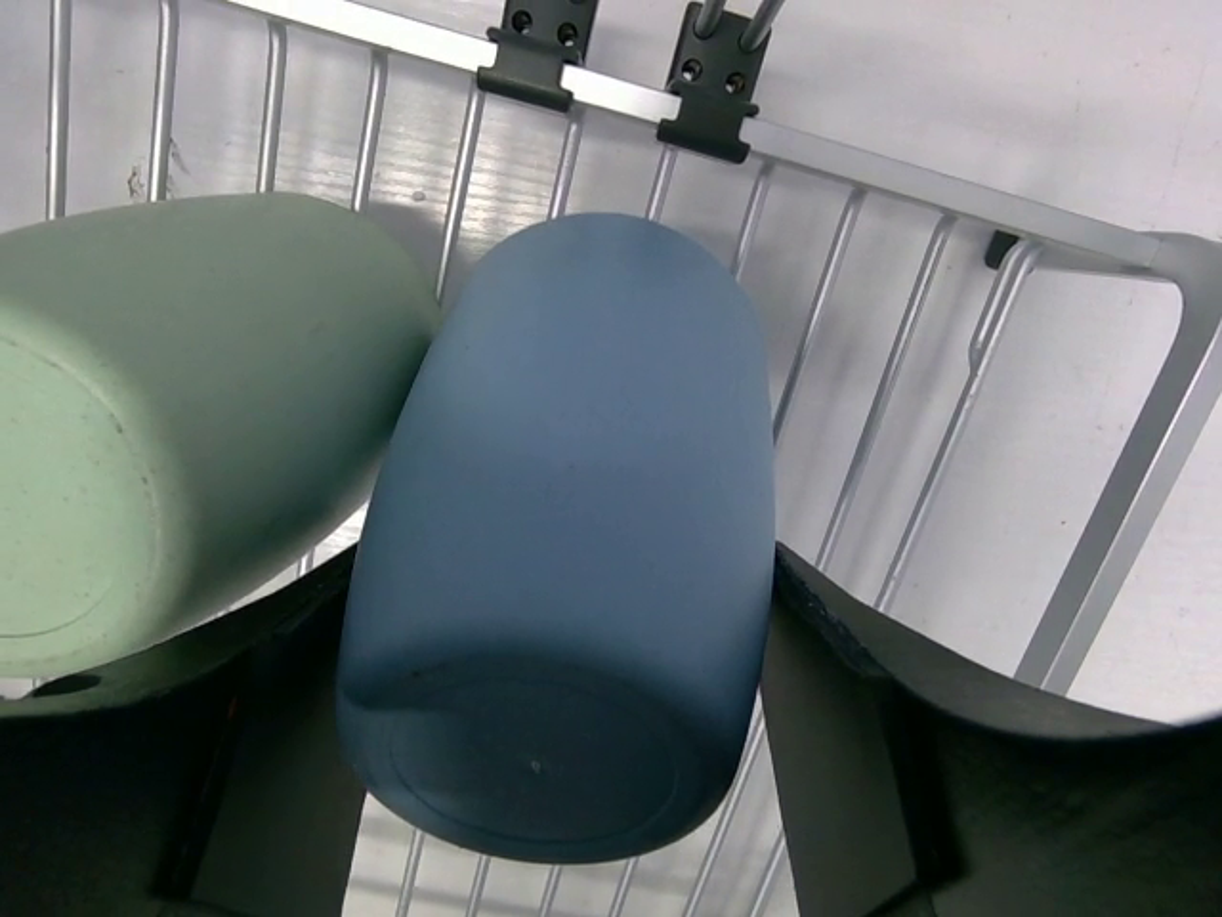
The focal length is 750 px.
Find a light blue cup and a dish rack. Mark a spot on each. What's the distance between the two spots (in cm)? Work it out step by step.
Light blue cup: pixel (554, 650), depth ≈ 8.8 cm
Dish rack: pixel (600, 104), depth ≈ 15.1 cm
Gap across the image ≈ 9.5 cm
Depth gap = 15.1 - 8.8 = 6.3 cm
Straight-line distance = √(gap across the image² + depth gap²) = √(9.5² + 6.3²) = 11.4 cm
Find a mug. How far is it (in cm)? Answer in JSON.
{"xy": [210, 354], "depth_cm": 10.1}
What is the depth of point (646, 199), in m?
0.223
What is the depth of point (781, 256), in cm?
23.0
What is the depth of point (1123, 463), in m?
0.157
